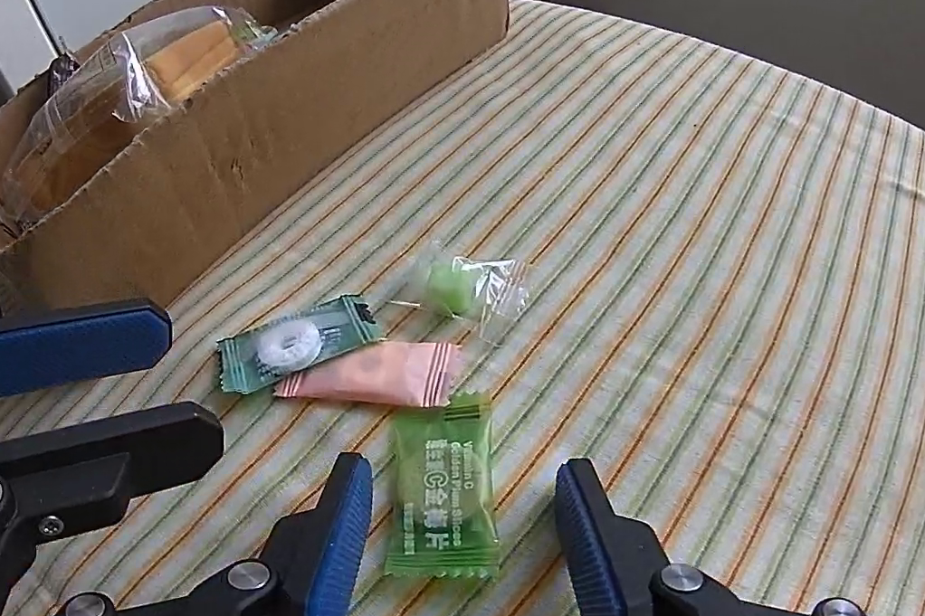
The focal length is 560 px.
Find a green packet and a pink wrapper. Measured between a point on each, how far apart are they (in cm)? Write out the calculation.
Green packet: pixel (442, 450), depth ≈ 13.1 cm
Pink wrapper: pixel (386, 372), depth ≈ 14.5 cm
Difference in the image plane ≈ 2.3 cm
Depth difference = 14.5 - 13.1 = 1.4 cm
Straight-line distance = √(difference in the image plane² + depth difference²) = √(2.3² + 1.4²) = 2.7 cm
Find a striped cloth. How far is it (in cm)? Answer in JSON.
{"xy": [818, 347], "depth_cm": 13.5}
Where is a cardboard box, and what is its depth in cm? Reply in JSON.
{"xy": [381, 8], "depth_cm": 17.8}
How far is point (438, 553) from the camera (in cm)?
11.5
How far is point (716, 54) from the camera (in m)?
0.227
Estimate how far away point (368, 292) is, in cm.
16.9
